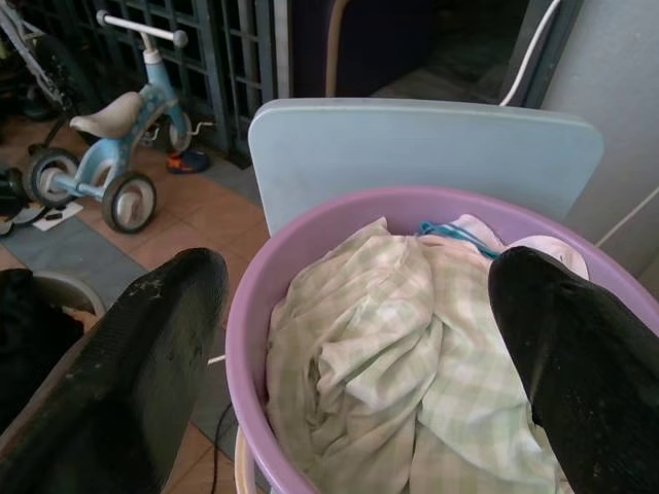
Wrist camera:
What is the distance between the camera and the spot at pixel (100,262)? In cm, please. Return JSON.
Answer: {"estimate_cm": 107.2}
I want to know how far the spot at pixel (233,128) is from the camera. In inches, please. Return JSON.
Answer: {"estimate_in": 54.5}
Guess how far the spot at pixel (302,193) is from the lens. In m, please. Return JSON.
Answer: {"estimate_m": 0.491}
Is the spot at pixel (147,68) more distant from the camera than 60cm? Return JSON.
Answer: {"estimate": true}
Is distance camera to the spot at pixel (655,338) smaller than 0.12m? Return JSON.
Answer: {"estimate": true}
